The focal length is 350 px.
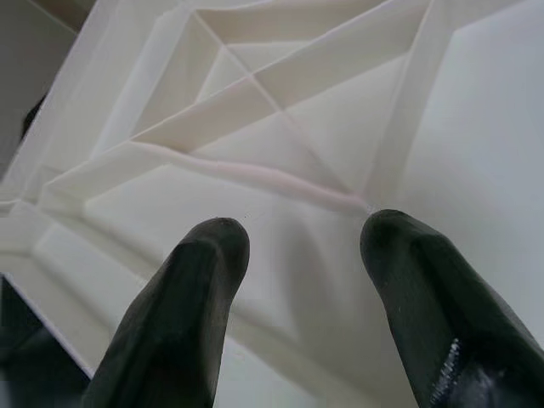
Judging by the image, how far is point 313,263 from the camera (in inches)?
5.05

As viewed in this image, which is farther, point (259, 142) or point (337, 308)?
point (259, 142)

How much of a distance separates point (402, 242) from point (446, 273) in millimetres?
14

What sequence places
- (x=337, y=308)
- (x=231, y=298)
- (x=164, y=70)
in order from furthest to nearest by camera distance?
1. (x=164, y=70)
2. (x=337, y=308)
3. (x=231, y=298)

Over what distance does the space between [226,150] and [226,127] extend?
0.012 meters

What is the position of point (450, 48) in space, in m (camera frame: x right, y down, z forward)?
(0.069, -0.061, 0.135)

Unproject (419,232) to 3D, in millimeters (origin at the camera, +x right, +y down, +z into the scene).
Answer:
(32, 6, 76)

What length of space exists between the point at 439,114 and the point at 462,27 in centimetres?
3.9

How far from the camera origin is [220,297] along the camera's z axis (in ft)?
0.245

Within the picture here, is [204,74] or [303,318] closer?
[303,318]

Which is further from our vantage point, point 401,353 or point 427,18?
point 427,18

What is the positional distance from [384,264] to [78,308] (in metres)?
0.175

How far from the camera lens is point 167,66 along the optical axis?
0.704 feet

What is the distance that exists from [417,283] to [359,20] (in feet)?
0.338

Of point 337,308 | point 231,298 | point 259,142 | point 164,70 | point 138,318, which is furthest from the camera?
point 164,70

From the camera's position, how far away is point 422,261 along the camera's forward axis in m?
0.069

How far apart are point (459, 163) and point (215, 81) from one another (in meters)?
0.147

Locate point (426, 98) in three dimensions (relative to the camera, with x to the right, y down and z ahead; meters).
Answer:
(0.058, -0.041, 0.132)

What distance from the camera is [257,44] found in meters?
0.194

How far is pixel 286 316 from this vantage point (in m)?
0.126

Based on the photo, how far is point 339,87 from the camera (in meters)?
0.154

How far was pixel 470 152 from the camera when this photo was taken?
0.387 ft

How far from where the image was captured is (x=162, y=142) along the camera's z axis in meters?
0.189
